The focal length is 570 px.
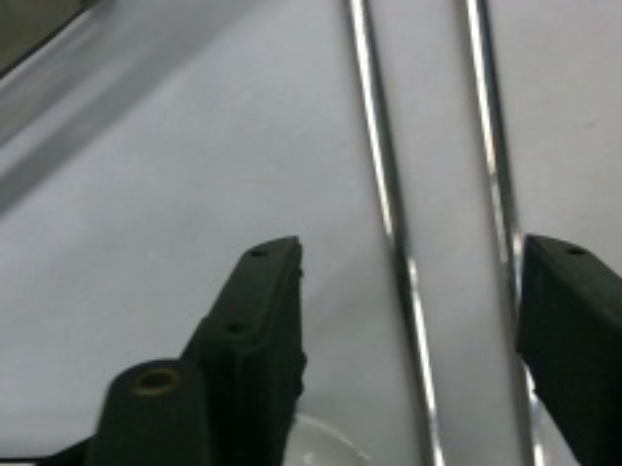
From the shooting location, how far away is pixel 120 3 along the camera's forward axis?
0.145 meters

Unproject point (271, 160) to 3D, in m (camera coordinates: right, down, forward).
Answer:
(-0.009, -0.018, 0.142)

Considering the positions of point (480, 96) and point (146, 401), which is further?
point (480, 96)

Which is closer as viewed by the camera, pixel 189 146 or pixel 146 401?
pixel 146 401

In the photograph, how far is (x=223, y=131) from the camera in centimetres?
14.3

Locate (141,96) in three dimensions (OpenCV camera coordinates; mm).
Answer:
(-41, -33, 144)

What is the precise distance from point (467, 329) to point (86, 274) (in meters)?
0.093

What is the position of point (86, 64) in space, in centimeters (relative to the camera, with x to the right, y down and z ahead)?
(-5.4, -4.1, 14.5)

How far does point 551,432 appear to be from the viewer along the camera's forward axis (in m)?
0.137

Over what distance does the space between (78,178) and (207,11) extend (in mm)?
52

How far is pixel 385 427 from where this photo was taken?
13.8 centimetres

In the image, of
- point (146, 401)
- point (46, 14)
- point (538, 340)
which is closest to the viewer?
point (146, 401)

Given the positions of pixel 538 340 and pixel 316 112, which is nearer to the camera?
pixel 538 340

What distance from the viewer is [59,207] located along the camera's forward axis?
5.63 inches

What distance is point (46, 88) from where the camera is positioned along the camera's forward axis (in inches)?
5.69

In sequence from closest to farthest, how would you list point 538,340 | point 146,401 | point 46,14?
point 146,401 < point 538,340 < point 46,14

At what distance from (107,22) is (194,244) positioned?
0.192 feet

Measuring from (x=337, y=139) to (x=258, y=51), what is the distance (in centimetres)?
2.9

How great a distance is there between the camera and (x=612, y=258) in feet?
0.454

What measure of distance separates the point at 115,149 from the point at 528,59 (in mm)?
105

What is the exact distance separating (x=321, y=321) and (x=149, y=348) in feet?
0.136

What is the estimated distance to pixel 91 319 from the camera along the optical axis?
5.56 inches

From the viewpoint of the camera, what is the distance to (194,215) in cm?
14.2
